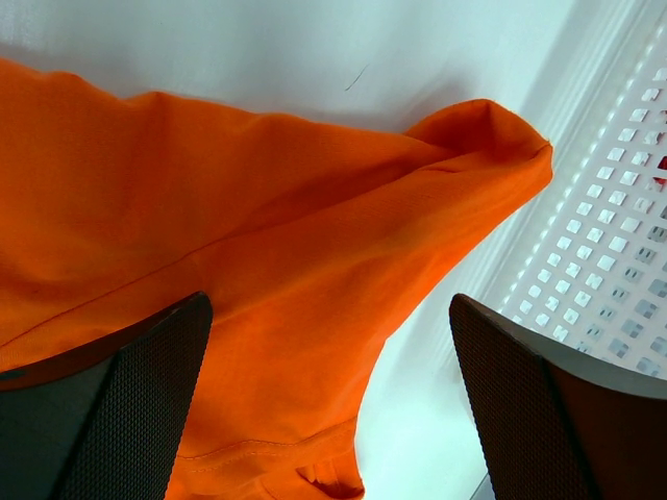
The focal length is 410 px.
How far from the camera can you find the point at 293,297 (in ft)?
0.532

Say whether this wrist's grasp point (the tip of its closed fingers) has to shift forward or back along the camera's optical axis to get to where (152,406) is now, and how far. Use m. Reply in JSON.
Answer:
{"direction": "back", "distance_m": 0.049}

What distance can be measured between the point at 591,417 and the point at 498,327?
40 mm

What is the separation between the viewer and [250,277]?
0.486 ft

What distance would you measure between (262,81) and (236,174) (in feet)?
0.107

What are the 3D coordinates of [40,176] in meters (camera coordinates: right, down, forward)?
(-0.082, -0.020, 0.113)

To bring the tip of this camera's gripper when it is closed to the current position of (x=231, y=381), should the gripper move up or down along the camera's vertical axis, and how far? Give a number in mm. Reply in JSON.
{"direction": "down", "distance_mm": 38}

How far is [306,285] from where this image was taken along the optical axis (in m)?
0.160

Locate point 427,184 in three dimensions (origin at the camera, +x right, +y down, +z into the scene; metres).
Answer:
(0.034, -0.024, 0.151)

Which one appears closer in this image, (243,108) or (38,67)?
(38,67)

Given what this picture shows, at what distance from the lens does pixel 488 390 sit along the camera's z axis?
111 mm

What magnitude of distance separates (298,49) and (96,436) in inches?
4.94

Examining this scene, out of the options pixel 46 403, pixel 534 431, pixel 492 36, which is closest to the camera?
pixel 46 403

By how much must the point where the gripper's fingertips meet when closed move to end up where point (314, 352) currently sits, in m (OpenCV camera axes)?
(-0.006, 0.027, 0.028)

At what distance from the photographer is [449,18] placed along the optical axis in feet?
0.523

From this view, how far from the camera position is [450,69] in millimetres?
170

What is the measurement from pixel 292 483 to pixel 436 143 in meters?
0.195

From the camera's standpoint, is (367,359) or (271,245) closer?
(271,245)

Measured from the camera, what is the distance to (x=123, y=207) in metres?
0.129

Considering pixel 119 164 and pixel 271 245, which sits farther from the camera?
pixel 271 245

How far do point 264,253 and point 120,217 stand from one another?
0.048m

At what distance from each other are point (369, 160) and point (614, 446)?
0.117m

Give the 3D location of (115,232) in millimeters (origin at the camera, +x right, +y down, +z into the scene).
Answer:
(-71, -5, 131)

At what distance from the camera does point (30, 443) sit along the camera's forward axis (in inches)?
2.42

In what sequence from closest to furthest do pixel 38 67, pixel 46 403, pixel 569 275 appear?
pixel 46 403 < pixel 38 67 < pixel 569 275

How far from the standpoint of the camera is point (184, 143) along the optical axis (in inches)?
4.97

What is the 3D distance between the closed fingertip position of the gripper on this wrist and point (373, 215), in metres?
0.035
